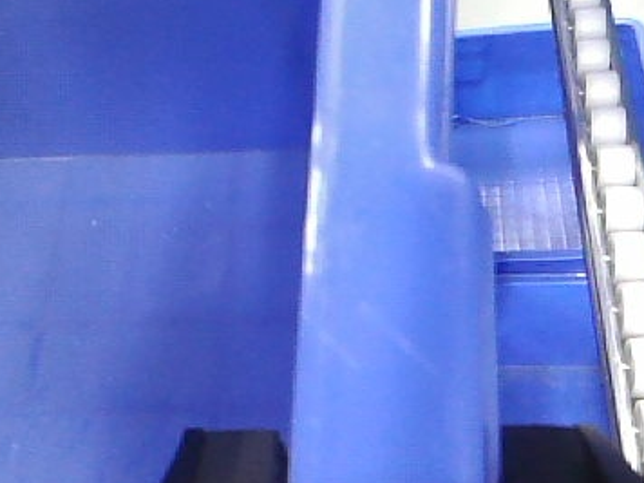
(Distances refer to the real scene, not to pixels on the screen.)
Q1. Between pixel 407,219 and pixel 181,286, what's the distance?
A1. 21.1 cm

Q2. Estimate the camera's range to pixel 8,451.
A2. 28.9 cm

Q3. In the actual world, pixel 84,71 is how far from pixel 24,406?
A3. 10.9 cm

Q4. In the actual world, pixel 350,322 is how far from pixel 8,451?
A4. 22.3 cm

